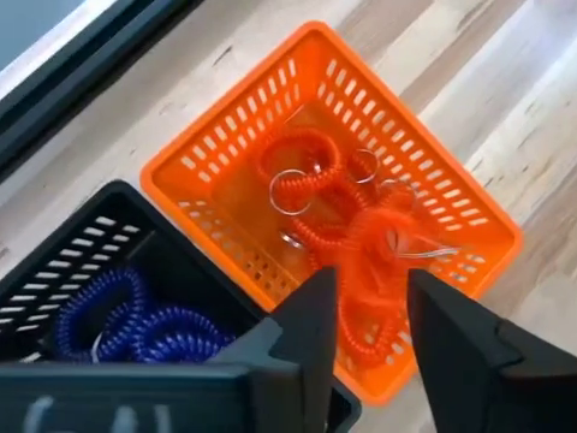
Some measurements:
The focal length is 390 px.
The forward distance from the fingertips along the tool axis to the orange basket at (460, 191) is 0.096 m.
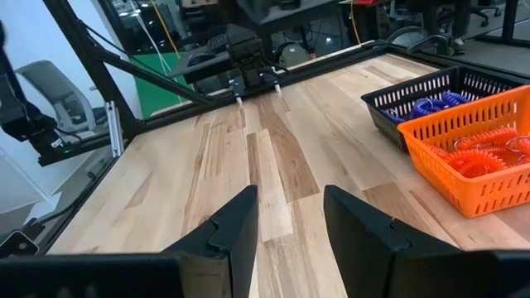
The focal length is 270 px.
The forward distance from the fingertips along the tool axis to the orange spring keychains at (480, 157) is 0.145 m.
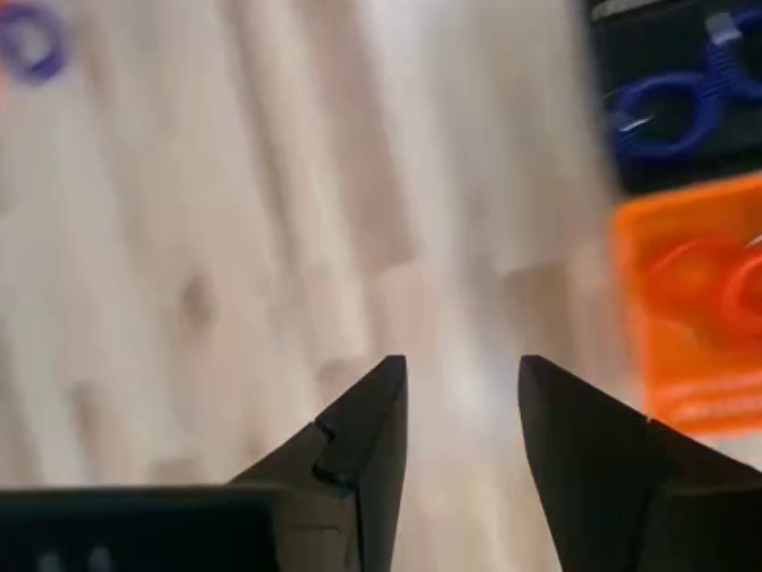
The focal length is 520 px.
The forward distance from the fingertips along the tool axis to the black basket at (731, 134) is 0.189 m.
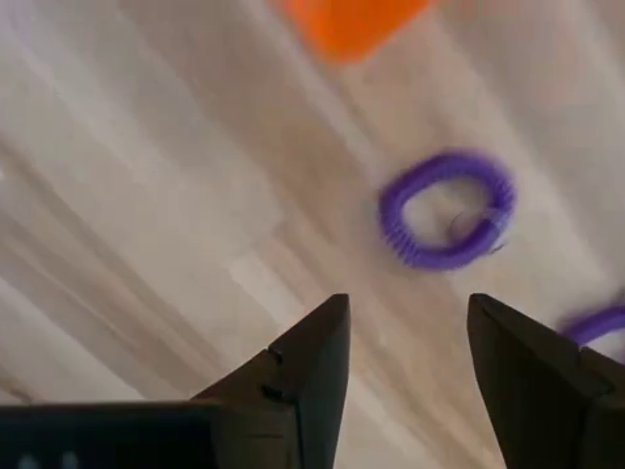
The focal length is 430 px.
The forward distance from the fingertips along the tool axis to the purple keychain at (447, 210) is 0.080 m.
